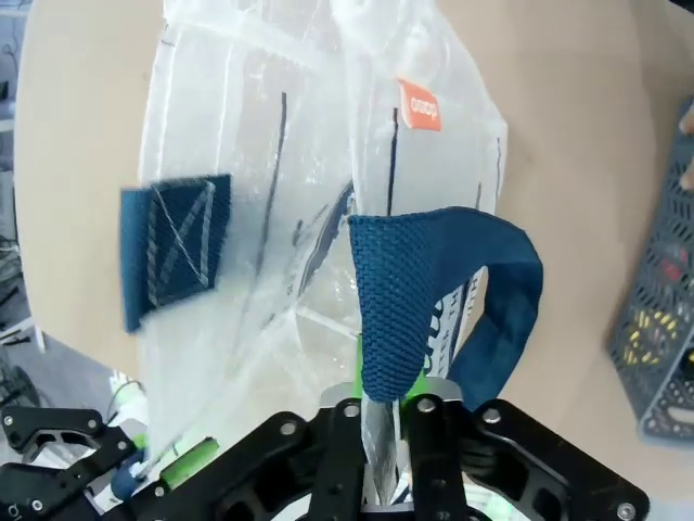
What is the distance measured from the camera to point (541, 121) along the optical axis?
0.972 feet

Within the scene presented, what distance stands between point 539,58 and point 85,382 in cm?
261.8

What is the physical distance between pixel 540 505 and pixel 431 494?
34 millimetres

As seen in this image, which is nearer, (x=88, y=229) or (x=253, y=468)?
(x=253, y=468)

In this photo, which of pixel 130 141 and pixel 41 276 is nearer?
pixel 130 141

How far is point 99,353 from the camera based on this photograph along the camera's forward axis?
0.53 m

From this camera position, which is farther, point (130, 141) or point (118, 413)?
point (118, 413)

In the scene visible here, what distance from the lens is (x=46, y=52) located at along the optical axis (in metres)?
0.39

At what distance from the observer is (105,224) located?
0.44 m

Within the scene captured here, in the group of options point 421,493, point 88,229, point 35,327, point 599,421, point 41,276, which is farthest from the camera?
point 35,327

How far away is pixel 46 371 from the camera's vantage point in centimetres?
210.3

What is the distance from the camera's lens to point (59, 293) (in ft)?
1.67

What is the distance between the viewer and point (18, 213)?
0.49 meters

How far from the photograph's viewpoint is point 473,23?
0.28 m

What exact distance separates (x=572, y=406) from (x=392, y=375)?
378 mm

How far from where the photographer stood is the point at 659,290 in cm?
25.7

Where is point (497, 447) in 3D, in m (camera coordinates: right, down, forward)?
(0.038, 0.045, 0.087)

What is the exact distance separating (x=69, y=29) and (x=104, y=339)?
0.46 m

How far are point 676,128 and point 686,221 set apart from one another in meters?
0.10

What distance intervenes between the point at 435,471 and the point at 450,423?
1.8cm

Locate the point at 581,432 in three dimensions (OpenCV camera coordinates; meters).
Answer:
(0.273, 0.192, 0.374)

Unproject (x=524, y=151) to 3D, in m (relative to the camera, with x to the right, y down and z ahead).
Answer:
(0.153, -0.101, 0.308)

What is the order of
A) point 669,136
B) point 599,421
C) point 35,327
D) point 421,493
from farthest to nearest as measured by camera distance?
point 35,327, point 599,421, point 669,136, point 421,493
